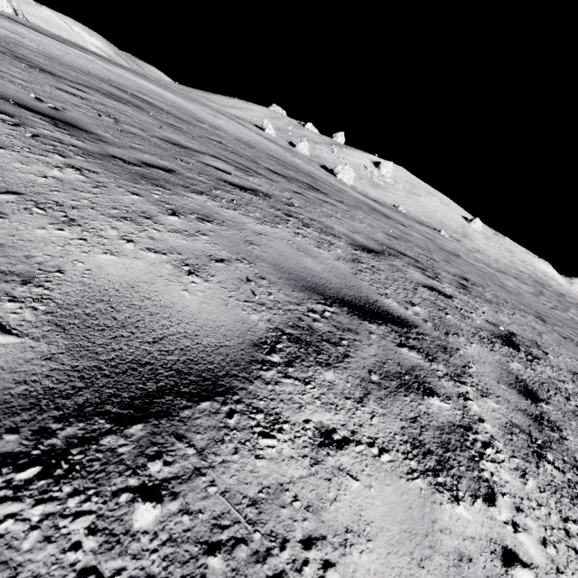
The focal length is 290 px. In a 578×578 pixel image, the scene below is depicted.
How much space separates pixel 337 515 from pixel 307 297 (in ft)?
4.10

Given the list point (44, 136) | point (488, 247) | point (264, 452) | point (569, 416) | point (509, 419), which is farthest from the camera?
point (488, 247)

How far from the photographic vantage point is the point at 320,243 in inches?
136

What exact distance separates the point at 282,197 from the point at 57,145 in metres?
3.46

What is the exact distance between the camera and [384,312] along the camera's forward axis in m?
2.38

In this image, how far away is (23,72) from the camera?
17.1ft

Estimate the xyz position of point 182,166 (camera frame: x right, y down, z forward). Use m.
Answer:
(-1.46, -1.68, 3.96)

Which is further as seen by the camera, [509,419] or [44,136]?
[44,136]

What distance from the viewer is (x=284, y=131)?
67.1 metres

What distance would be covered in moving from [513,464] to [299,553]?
1.22m

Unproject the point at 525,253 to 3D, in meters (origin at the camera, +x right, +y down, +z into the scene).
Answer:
(57.76, -8.73, 70.69)

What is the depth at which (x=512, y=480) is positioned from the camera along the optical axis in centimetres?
128

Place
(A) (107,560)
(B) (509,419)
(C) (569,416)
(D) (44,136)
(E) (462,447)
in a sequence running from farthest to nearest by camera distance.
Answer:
(D) (44,136)
(C) (569,416)
(B) (509,419)
(E) (462,447)
(A) (107,560)

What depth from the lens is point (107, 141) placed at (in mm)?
3418

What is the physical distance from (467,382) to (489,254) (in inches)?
2252

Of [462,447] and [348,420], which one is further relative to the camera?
[462,447]

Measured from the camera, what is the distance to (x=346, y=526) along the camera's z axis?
2.80ft

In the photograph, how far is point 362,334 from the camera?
6.02 feet

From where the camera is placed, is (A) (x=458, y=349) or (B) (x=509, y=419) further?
(A) (x=458, y=349)

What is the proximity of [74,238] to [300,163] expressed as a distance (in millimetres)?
24663

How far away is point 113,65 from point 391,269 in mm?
24719

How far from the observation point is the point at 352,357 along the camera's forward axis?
157 centimetres

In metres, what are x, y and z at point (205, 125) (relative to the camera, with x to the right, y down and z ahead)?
(-3.48, -6.80, 12.05)
